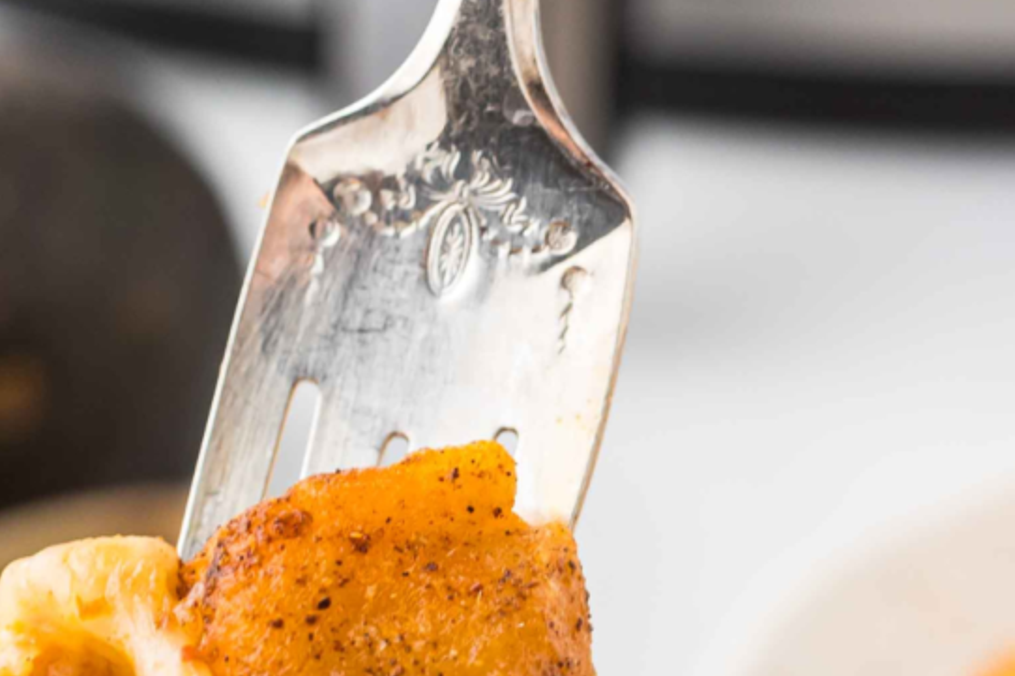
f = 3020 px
Estimate the camera's range to the browned seasoned chicken piece at <397, 607>.
17.7 cm
